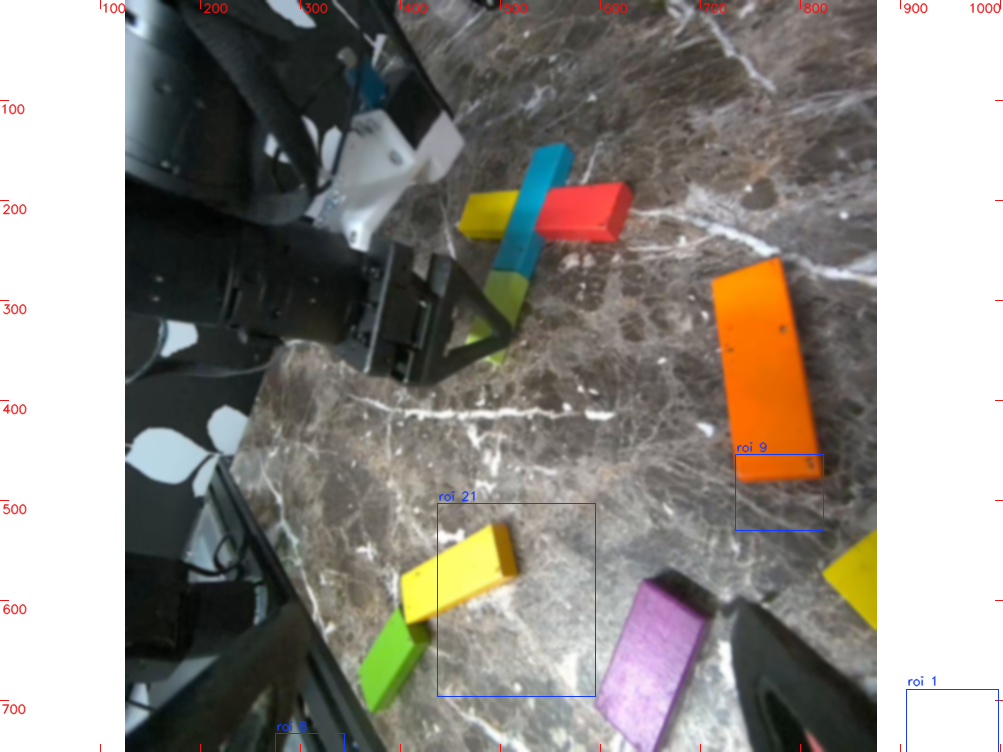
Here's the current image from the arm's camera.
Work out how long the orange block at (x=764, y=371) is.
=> Taking its longest dimension, the orange block at (x=764, y=371) measures about 8.9 cm.
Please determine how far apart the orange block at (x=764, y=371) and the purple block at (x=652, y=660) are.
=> The segment joining the orange block at (x=764, y=371) and the purple block at (x=652, y=660) has a length of 12.3 cm.
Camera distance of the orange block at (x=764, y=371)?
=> From the viewpoint of this photo, the orange block at (x=764, y=371) is 17.7 cm away.
